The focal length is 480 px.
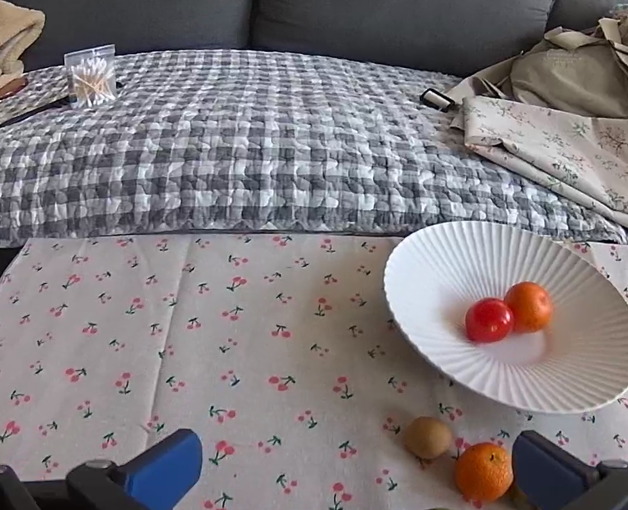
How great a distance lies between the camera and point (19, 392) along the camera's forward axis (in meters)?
0.295

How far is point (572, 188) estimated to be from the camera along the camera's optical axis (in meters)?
0.493

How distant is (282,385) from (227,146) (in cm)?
26.5

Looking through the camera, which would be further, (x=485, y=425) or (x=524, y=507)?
(x=485, y=425)

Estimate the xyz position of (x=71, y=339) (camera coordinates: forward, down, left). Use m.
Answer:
(0.342, 0.060, 0.194)

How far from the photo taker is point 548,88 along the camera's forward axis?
0.697 m

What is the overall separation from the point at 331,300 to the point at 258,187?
143 mm

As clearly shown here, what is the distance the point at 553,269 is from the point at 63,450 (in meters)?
0.423

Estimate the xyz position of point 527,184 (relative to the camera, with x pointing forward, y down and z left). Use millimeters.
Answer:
(495, -85, -235)

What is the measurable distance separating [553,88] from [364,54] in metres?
0.352

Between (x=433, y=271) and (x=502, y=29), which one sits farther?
(x=502, y=29)

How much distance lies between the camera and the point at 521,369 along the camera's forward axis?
0.328 metres

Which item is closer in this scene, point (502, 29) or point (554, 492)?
point (554, 492)

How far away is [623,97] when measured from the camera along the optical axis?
64.7 cm

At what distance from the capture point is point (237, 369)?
0.331 metres

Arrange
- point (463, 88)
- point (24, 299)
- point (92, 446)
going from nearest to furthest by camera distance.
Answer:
point (92, 446)
point (24, 299)
point (463, 88)

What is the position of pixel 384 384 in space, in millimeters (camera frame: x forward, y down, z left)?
(321, 90, -49)

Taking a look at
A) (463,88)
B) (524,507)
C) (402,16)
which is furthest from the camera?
(402,16)

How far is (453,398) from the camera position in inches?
12.42

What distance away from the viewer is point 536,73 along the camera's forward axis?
2.378 ft

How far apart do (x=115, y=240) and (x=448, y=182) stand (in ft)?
1.122

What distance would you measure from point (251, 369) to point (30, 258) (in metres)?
0.267

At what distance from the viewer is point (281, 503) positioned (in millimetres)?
251
